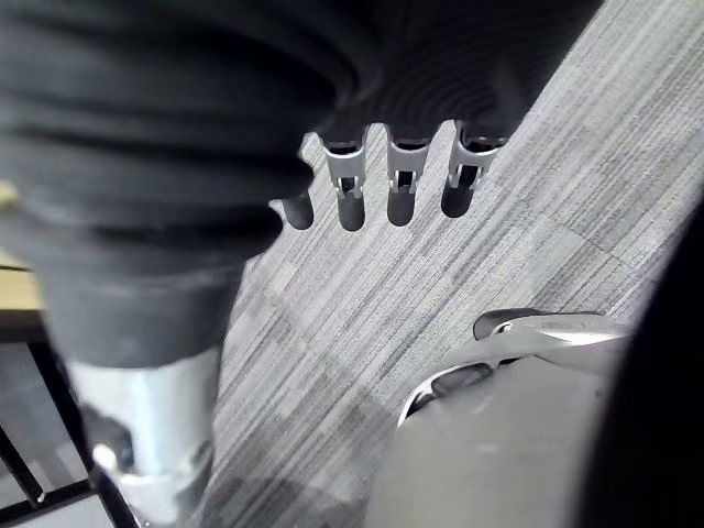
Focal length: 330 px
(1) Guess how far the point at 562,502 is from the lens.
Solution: I'd estimate 131 millimeters.
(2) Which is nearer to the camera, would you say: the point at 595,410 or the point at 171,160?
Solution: Going with the point at 171,160.
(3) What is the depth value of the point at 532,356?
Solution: The point at 532,356 sits about 229 millimeters away.
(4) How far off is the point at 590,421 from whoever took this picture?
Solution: 155 millimeters, roughly.
